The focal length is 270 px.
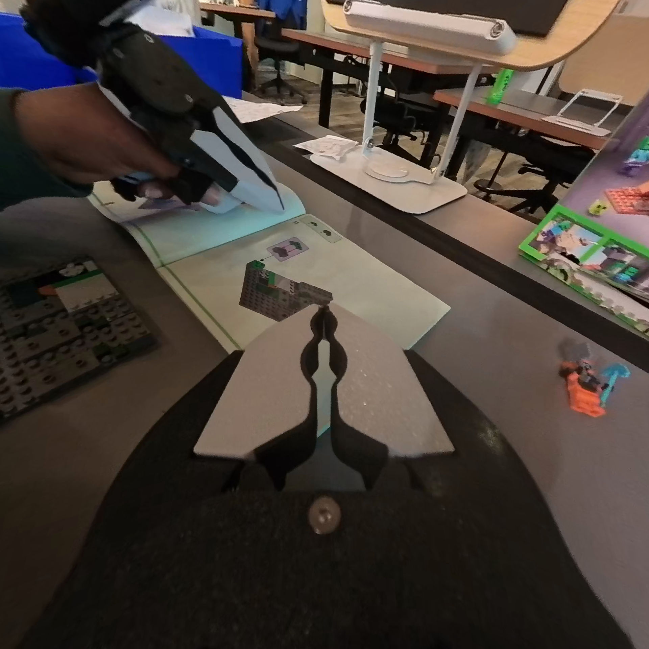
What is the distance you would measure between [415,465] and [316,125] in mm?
698

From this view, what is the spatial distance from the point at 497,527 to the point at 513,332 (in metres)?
0.232

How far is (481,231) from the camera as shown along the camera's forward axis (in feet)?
1.167

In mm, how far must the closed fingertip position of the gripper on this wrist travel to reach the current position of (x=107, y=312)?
158

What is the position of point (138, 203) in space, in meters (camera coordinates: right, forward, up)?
(-0.207, 0.303, 0.134)

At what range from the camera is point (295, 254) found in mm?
272

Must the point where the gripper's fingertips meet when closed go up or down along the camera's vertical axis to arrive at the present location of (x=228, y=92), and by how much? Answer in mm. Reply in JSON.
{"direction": "up", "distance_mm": 516}

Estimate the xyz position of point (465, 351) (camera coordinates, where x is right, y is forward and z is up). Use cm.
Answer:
(11.3, 21.8, -2.2)

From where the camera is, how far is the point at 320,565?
0.044 meters

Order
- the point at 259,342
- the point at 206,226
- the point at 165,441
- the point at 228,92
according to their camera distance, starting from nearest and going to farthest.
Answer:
the point at 165,441
the point at 259,342
the point at 206,226
the point at 228,92

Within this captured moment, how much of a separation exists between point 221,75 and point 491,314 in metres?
0.722

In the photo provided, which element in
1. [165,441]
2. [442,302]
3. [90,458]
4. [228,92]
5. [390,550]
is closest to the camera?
[390,550]

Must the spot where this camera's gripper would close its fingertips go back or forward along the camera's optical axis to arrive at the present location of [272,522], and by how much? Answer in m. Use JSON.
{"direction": "back", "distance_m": 0.096}

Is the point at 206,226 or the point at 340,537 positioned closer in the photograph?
the point at 340,537

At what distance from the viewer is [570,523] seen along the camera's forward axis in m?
0.147

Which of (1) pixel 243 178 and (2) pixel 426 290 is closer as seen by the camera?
(1) pixel 243 178

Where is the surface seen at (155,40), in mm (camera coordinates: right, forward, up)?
(-119, 193, 201)

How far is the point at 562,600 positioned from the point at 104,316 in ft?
0.834

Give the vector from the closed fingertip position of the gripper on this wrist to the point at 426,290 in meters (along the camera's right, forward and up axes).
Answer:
(0.099, 0.120, 0.024)

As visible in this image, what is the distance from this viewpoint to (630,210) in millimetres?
243

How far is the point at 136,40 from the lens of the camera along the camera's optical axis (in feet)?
0.594

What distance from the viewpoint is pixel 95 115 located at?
18.8cm

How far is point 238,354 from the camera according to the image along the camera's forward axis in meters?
0.094

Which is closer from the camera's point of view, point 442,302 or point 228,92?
point 442,302

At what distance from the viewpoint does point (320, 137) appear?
1.763 feet

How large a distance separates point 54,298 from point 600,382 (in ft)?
1.315

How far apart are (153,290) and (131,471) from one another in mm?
200
